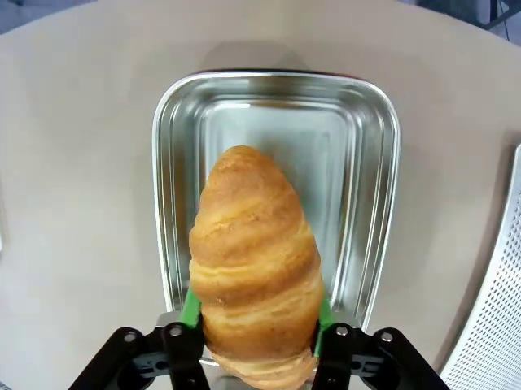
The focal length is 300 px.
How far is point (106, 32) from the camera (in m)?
0.17
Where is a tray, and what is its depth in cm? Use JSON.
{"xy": [328, 127], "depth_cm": 18.4}
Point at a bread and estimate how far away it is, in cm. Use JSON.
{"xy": [256, 279], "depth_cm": 10.0}
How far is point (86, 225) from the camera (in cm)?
22.3
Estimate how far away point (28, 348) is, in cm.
30.1
